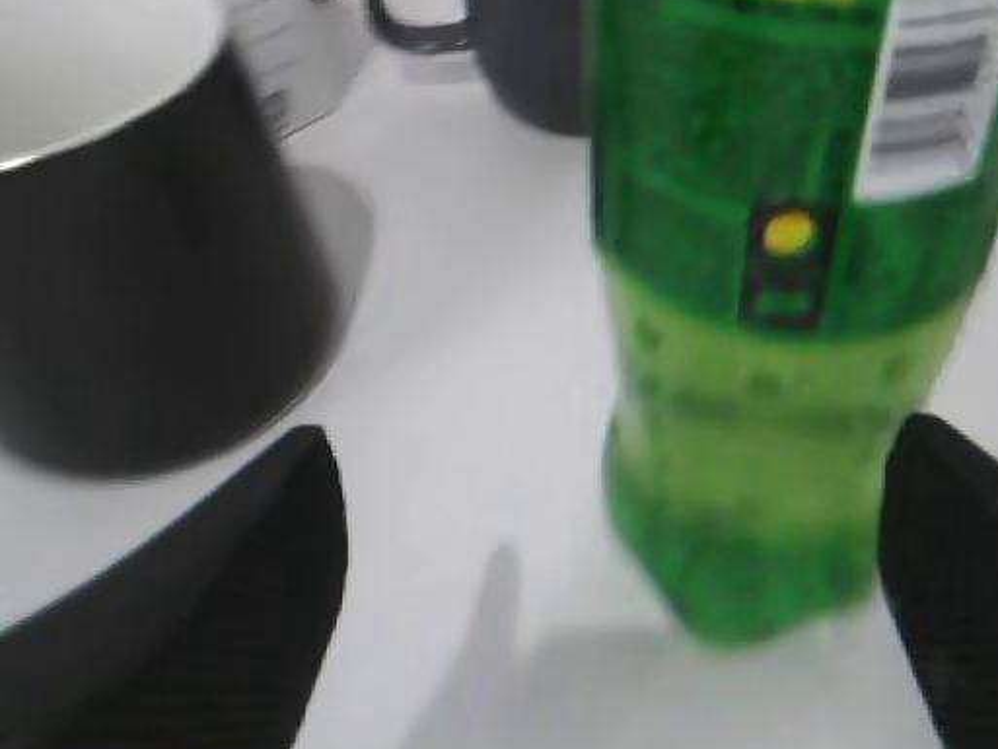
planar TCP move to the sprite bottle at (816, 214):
Right: 0.9 inches / up: 1.4 inches.
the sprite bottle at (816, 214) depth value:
4.3 inches.
